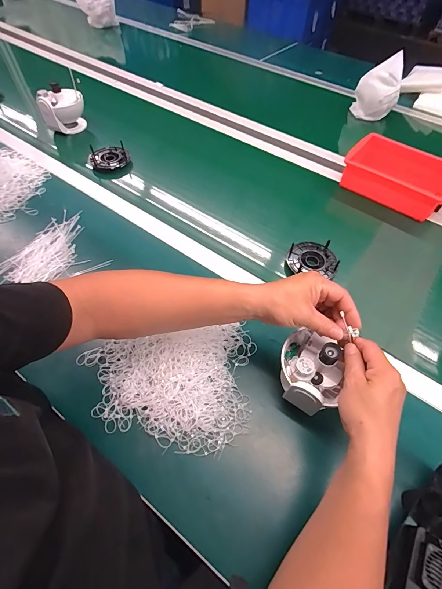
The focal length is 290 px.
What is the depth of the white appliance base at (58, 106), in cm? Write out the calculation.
Opposite edges: (57, 83), (57, 132)
Actual span: about 14.1 cm
Span in the image = 132 - 83 = 49 px
Distance = focal length * actual span / span in the image = 290 * 14.1 / 49 = 83.4 cm
